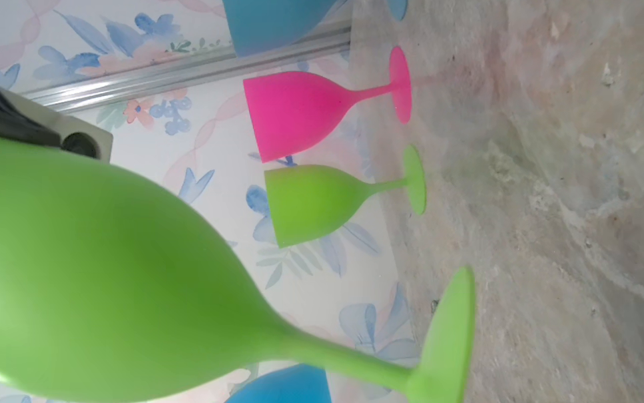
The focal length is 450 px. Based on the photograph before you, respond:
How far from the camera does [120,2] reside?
69.5 centimetres

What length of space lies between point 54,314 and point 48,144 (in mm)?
68

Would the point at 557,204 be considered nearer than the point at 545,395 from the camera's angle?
Yes

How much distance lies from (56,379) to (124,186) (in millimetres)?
56

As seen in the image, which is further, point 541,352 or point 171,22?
point 171,22

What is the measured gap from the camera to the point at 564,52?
229mm

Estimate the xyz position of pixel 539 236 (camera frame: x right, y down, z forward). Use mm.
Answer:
(132, 21, 273)

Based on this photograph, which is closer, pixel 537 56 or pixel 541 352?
pixel 537 56

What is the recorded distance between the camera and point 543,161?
0.259 metres

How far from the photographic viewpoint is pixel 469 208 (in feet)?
1.230

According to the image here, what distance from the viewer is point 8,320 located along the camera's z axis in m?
0.116

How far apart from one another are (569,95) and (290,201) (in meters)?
0.292

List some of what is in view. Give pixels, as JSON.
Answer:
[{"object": "small green glass", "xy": [316, 203]}, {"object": "pink glass", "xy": [294, 116]}]

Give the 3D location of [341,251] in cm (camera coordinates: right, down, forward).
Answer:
(3.2, 8.3, 74.7)

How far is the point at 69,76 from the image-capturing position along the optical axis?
0.800m

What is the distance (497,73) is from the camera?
297mm

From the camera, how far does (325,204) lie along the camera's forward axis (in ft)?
1.577

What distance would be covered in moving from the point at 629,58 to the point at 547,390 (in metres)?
0.199
